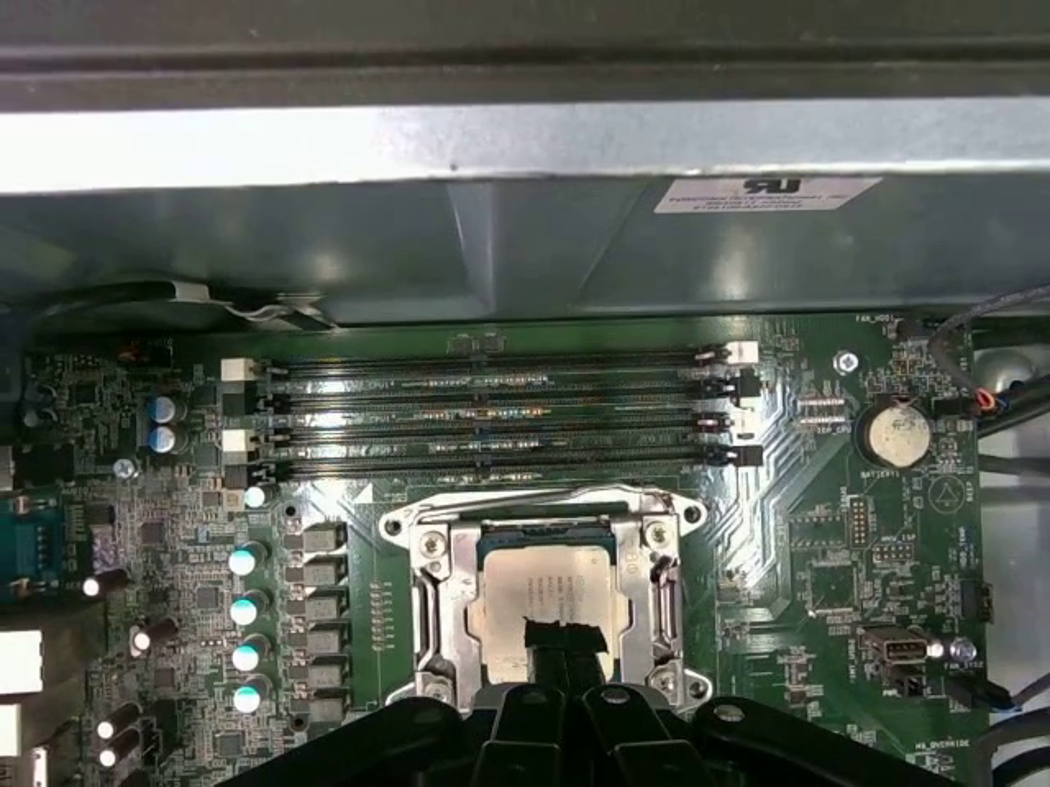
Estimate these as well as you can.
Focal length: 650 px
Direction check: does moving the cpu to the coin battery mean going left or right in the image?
right
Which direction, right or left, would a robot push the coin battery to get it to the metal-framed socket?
left
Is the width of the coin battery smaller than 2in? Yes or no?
yes
